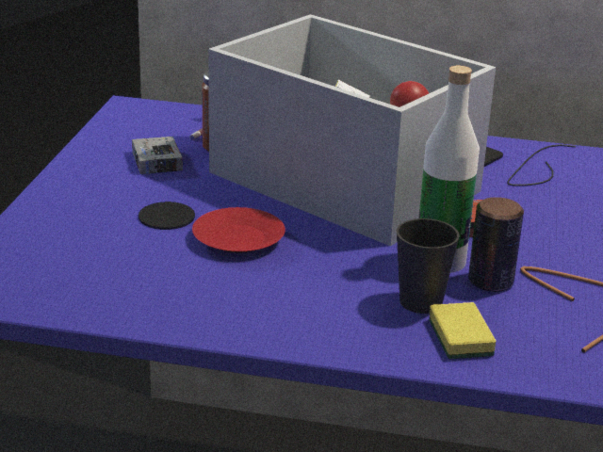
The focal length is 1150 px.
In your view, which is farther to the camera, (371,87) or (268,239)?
(371,87)

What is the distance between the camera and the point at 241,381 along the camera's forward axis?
275.8 centimetres

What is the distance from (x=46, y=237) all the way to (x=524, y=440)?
139.7 cm

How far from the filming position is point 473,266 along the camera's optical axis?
1.63 metres

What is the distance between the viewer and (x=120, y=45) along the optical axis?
5.12 m

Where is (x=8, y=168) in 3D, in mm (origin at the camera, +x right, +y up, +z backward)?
(-1012, 200, -3965)

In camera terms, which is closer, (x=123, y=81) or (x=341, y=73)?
(x=341, y=73)

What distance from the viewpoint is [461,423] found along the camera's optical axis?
269.0 cm

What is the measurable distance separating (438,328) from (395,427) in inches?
49.86

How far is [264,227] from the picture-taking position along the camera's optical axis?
1.76 metres

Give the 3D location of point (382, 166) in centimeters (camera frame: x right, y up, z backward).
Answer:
(11.9, 8.9, -169.9)

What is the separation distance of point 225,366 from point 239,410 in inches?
52.82

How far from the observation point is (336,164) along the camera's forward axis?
1.76m

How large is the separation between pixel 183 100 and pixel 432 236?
100.0cm

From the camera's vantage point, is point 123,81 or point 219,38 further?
point 123,81

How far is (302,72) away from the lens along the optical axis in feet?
6.72

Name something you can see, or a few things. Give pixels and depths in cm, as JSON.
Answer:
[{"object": "cup", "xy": [424, 262], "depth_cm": 152.7}, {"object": "plate", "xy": [238, 229], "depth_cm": 176.5}]

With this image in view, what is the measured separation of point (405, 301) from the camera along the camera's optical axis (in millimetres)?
1579
